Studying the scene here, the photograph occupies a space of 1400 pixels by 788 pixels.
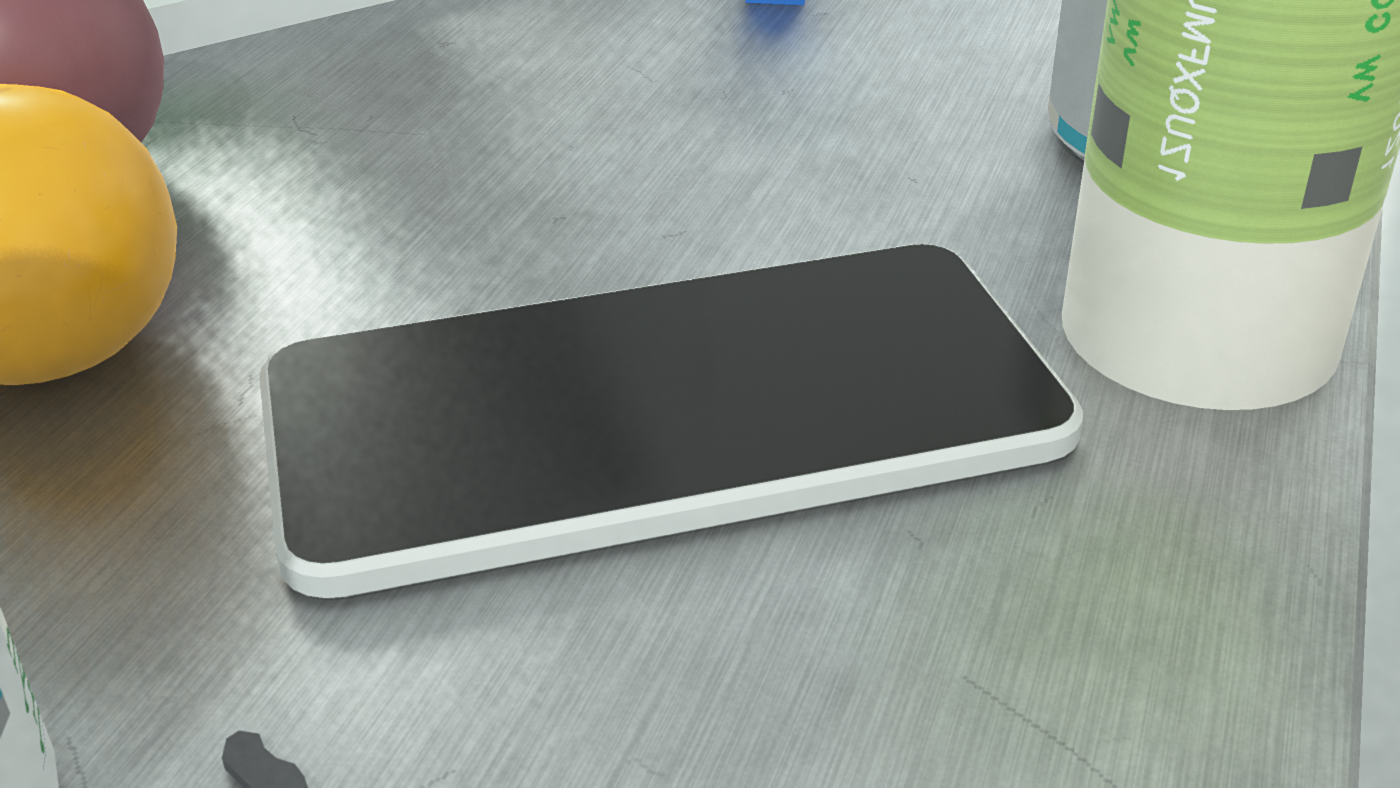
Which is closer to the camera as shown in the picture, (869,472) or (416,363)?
(869,472)

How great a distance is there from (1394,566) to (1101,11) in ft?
1.511

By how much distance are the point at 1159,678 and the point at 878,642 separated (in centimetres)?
4.8

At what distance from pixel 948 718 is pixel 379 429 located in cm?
12.5

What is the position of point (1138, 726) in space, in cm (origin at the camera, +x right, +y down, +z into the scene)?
(7.2, 5.4, 25.8)

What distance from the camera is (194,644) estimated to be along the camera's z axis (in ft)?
0.906

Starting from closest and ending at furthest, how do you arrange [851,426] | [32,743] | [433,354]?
1. [32,743]
2. [851,426]
3. [433,354]

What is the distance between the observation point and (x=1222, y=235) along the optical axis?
0.305 meters

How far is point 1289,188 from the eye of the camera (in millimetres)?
297

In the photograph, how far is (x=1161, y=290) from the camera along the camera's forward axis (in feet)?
1.041

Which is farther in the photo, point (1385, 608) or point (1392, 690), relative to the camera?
point (1385, 608)

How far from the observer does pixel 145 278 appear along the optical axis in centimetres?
32.5

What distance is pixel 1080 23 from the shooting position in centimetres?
39.6

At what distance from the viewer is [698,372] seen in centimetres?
32.6

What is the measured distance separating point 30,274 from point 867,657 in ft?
0.577

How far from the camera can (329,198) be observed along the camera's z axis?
0.404 metres

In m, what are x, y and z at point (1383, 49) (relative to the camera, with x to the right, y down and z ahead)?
(0.122, -0.062, 0.283)
